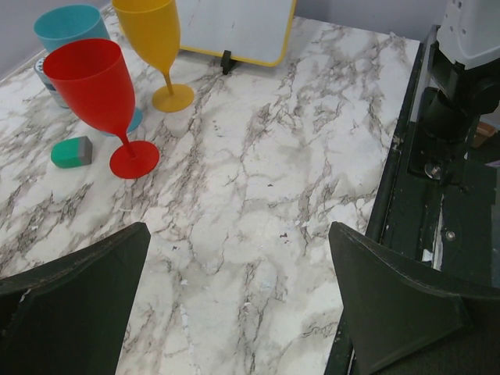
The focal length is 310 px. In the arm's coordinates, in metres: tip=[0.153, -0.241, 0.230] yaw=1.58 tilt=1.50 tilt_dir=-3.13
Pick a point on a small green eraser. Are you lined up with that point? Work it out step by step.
Small green eraser: at (72, 152)
Spot straight below the gripper: (255, 328)
Error right in the picture ≈ -0.269 m
Error up in the picture ≈ 0.236 m
Picture right, in the arm's axes = (cos(yaw), sin(yaw)) = (cos(1.58), sin(1.58)) = (-0.009, 1.000)
Picture up, in the arm's axes = (-sin(yaw), cos(yaw)) = (-1.000, -0.009)
Move = error right · picture right + error up · picture up = -0.269 · (-0.009, 1.000) + 0.236 · (-1.000, -0.009) = (-0.234, -0.271) m
Goal = tip + move = (0.153, -0.241) + (-0.234, -0.271) = (-0.081, -0.512) m
Distance to move = √((-0.234)² + (-0.271)²) = 0.358 m
Lined up (within 0.02 m)? 0.358 ≥ 0.02, so no
